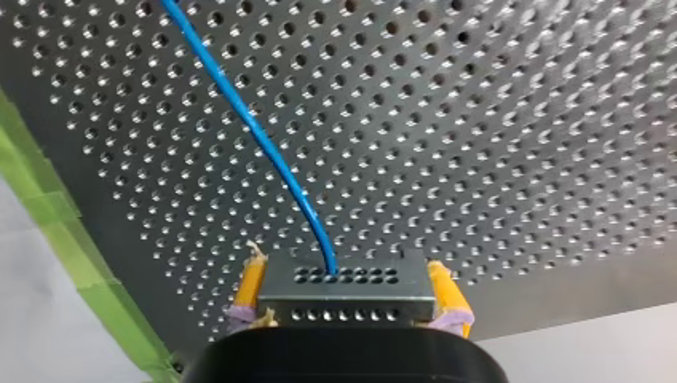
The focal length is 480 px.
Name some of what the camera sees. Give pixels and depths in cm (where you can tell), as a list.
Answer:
- perforated desk [518,120]: 31.0 cm
- blue cable [264,144]

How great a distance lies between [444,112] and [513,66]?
0.162 feet

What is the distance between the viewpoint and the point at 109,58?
310 millimetres

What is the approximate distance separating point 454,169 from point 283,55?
0.458 ft

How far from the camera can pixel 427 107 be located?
0.312 m

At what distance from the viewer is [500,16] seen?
27.8 cm

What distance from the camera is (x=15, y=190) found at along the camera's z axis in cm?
36.4

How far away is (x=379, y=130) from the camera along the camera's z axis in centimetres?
32.5

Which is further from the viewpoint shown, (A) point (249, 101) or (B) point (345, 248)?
(B) point (345, 248)

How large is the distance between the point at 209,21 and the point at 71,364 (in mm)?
366

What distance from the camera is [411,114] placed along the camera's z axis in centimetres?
32.0

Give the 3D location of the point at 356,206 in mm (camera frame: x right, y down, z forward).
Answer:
(12, 1, 361)

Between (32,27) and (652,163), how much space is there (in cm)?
40.6

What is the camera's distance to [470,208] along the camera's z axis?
357 mm

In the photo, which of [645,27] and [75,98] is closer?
[645,27]

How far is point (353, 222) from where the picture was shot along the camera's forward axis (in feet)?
1.208

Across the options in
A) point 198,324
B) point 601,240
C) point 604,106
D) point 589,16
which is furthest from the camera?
point 198,324

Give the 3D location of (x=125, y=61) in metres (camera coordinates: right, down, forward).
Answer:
(-0.137, -0.091, 0.306)
